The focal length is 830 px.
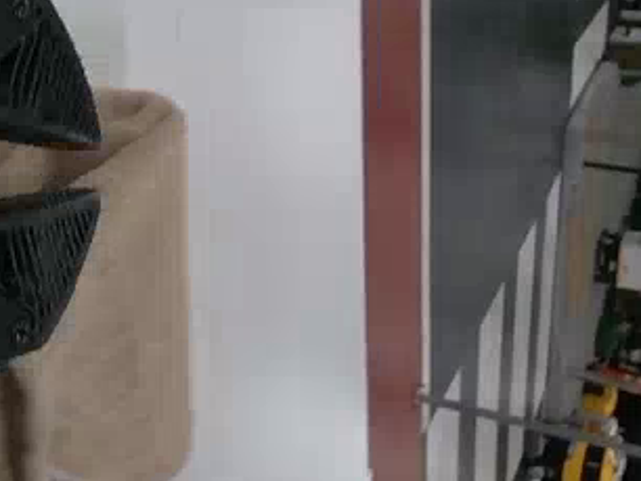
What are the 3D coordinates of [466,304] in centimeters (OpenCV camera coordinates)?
(79.3, 34.2, 447.1)

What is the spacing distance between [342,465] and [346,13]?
38.1 cm

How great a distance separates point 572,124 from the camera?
21.870 ft

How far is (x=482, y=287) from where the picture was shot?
188.00 inches

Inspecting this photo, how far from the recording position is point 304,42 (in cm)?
52.5

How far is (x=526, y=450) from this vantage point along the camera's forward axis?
7.280 m

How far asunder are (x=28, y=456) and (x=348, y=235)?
0.369 m

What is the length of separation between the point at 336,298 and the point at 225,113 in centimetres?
22.6

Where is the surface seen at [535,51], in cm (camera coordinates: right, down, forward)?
(136.3, -120.3, 506.8)

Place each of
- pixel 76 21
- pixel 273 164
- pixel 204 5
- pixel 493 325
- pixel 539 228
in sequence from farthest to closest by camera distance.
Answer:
1. pixel 539 228
2. pixel 493 325
3. pixel 273 164
4. pixel 204 5
5. pixel 76 21

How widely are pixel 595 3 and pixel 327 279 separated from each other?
734.6 cm

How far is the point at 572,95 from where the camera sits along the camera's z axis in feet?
21.981

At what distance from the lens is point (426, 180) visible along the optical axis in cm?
348.6

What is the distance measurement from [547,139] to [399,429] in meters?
2.992

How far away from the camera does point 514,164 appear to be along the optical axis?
504.7cm

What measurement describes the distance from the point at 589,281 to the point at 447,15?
616.1 centimetres

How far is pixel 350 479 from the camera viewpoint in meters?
0.740

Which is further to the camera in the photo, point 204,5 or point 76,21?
point 204,5

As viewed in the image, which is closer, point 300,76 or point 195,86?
point 195,86

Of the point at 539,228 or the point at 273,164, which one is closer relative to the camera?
the point at 273,164

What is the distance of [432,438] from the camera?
4261 millimetres

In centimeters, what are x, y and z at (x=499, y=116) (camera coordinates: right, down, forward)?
(100.3, -69.9, 451.7)

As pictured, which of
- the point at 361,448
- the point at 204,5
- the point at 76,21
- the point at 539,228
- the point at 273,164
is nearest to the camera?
the point at 76,21
